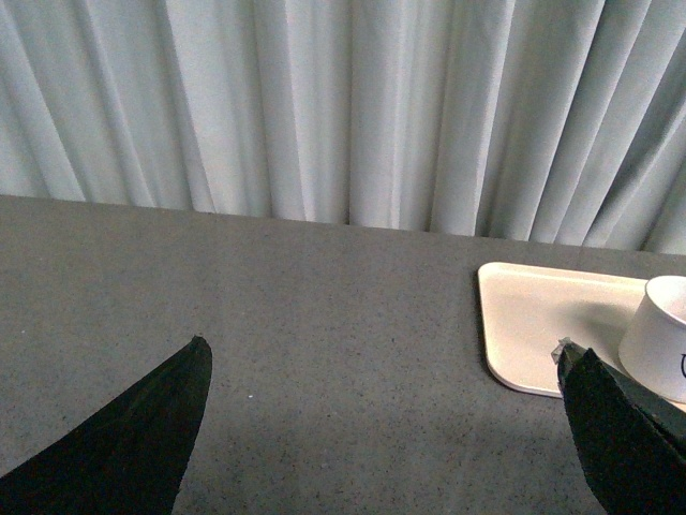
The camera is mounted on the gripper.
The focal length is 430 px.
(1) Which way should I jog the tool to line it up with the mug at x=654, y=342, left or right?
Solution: right
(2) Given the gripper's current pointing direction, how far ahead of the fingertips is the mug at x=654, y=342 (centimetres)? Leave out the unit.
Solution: 20.8
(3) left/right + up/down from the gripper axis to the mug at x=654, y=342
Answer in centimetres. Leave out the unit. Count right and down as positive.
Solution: 26.4, 17.5
